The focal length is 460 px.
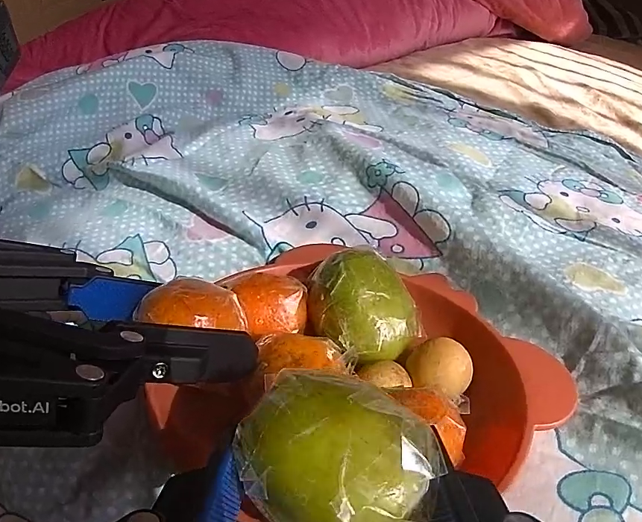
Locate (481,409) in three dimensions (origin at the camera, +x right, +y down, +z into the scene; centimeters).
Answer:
(6.0, 5.4, 15.6)

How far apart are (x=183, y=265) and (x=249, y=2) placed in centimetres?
42.7

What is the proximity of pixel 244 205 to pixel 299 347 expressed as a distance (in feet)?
0.475

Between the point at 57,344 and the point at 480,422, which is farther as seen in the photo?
the point at 480,422

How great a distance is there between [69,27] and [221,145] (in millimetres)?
370

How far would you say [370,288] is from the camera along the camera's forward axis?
184 mm

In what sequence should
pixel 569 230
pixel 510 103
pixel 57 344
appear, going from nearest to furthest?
pixel 57 344 < pixel 569 230 < pixel 510 103

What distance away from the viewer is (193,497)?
0.264 ft

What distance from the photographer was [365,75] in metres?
0.456

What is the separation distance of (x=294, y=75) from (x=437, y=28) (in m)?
0.375

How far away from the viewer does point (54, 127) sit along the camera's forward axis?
1.114 feet

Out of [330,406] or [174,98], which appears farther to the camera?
[174,98]

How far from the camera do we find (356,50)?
0.558m

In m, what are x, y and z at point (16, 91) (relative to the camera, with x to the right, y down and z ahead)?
(-0.282, -0.170, 0.339)

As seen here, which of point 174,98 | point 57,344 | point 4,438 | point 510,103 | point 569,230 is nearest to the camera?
point 4,438

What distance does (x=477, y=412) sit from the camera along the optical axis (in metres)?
0.156

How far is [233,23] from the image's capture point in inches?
19.13

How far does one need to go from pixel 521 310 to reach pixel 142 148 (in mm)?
320

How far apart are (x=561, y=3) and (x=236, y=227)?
36.49 inches

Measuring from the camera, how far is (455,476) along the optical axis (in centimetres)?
8.8

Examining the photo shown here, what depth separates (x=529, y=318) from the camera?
19.1cm

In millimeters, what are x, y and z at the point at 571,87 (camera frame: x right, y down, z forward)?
(351, -260, 550)

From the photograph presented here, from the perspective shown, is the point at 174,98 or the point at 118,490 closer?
the point at 118,490
